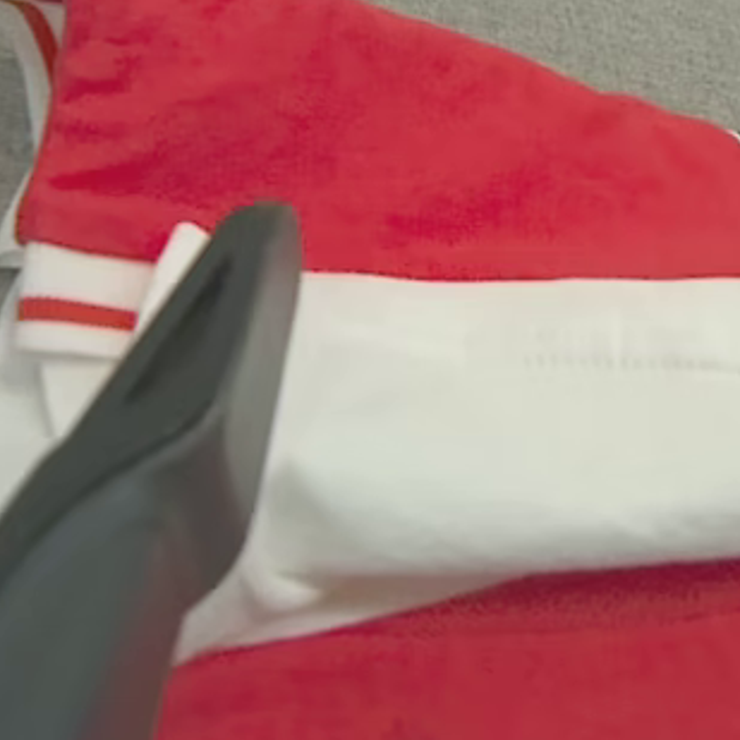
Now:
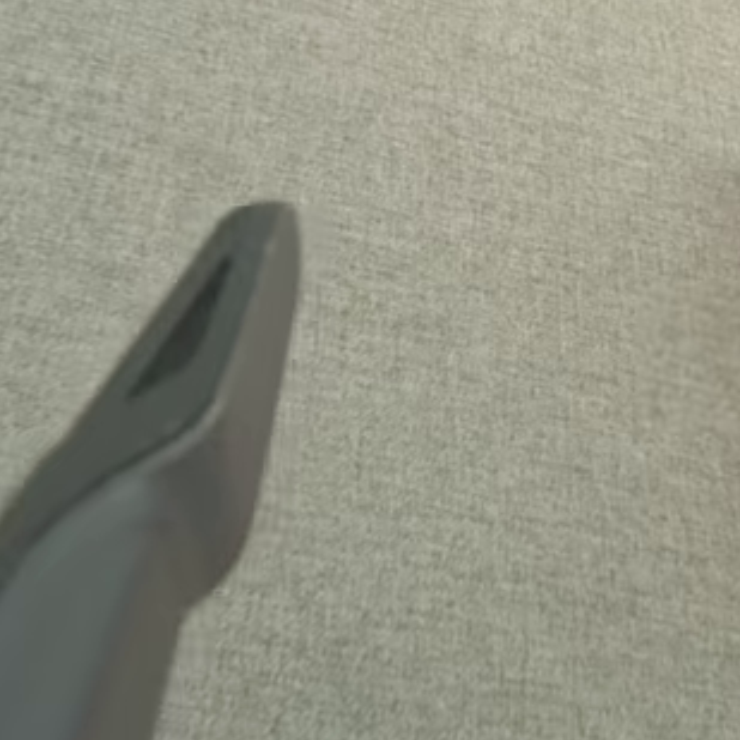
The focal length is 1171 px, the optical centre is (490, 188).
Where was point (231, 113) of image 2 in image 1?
hidden
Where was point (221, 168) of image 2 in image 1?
hidden
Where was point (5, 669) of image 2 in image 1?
on the gripper
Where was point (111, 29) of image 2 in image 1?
out of view
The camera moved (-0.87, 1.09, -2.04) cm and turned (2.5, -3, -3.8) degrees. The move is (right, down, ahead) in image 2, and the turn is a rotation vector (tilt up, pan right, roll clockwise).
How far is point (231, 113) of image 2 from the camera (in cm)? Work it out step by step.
Match in image 1: hidden, so can't triangulate
Depth by eye: about 23.1 cm
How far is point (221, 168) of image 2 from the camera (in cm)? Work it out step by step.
Match in image 1: hidden, so can't triangulate
Depth by eye: about 22.2 cm
